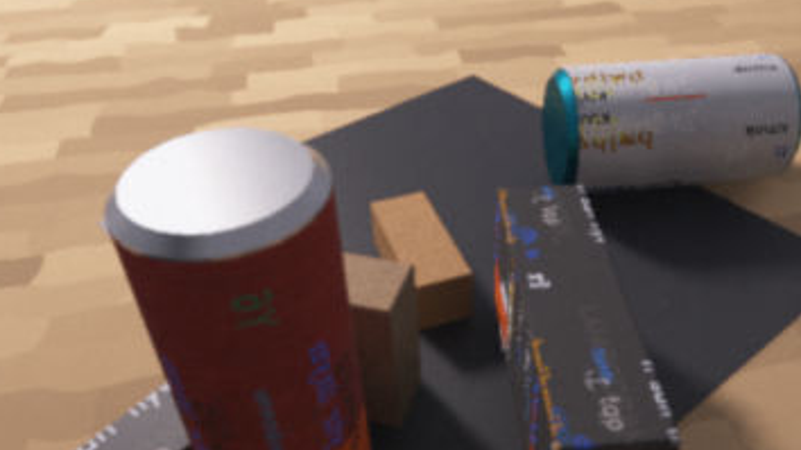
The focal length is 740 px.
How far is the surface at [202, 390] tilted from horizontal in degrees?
90

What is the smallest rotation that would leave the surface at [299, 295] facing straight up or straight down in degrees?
90

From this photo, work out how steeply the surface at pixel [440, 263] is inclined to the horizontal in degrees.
0

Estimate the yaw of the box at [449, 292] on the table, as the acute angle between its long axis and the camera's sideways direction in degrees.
73

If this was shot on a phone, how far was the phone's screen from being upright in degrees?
37

